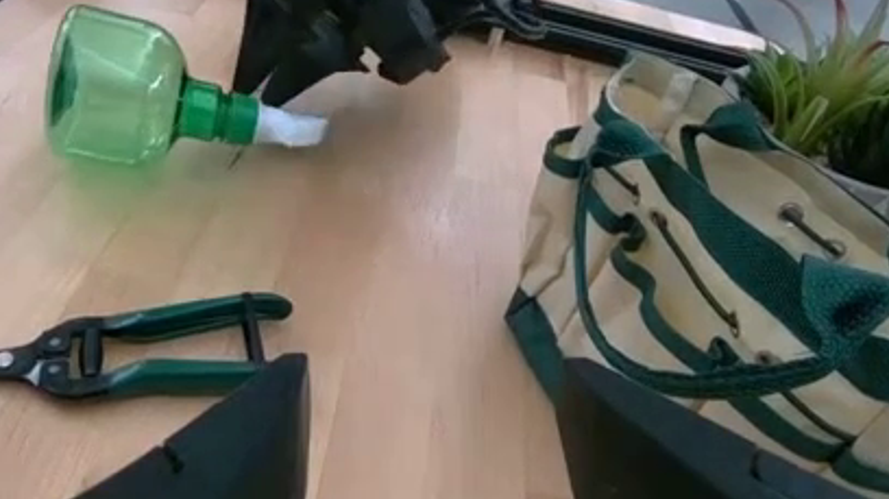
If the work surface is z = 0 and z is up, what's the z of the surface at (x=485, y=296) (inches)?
0.0 in
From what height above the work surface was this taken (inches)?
10.9 in
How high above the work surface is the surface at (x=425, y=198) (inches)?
0.0 in
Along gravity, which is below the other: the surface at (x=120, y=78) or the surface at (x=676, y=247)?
the surface at (x=120, y=78)
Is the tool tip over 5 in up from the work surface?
yes
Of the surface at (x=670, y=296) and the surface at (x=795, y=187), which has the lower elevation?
the surface at (x=670, y=296)
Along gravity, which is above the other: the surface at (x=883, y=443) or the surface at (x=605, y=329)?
the surface at (x=883, y=443)
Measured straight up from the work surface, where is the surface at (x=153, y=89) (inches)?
2.6 in
